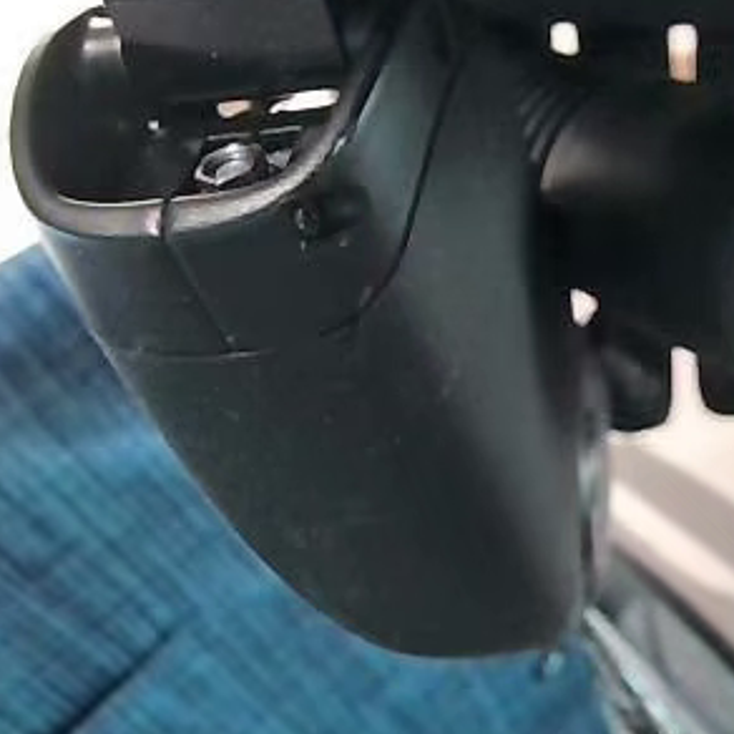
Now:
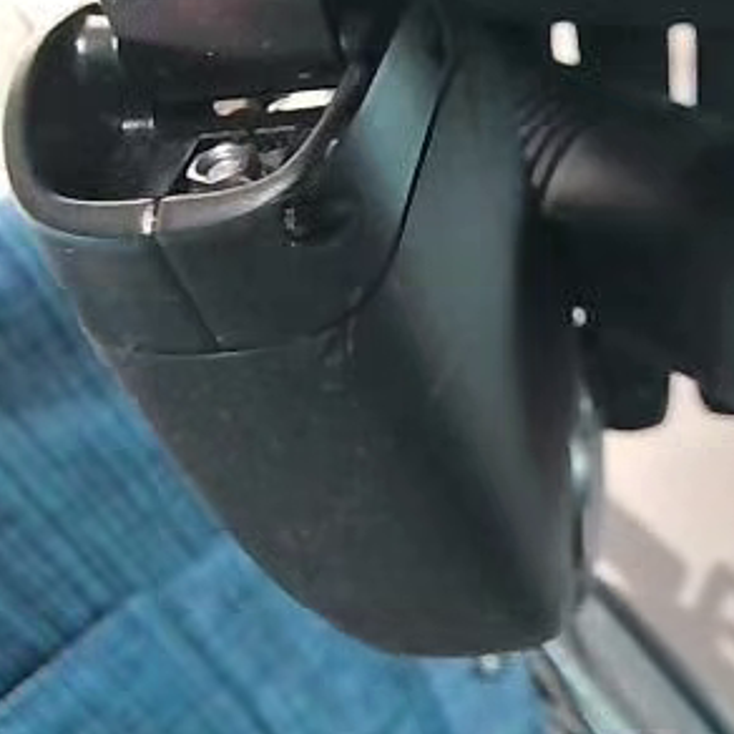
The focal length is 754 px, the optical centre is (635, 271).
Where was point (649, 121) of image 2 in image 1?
on the gripper
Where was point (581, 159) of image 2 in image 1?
moved
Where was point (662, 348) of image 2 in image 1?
on the gripper
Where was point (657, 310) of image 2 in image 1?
on the gripper
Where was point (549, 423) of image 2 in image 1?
on the gripper
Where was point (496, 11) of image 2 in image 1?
on the gripper
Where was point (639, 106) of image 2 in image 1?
on the gripper
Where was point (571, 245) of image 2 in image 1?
on the gripper
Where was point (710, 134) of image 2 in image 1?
on the gripper
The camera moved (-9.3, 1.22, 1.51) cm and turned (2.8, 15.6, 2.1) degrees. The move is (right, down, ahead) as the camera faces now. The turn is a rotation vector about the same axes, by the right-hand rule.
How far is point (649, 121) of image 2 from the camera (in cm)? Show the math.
Match in image 1: it moves with the camera, so can't triangulate
Depth ≈ 8.5 cm
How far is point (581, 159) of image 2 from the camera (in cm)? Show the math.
Match in image 1: it moved, so can't triangulate
Depth ≈ 8.4 cm
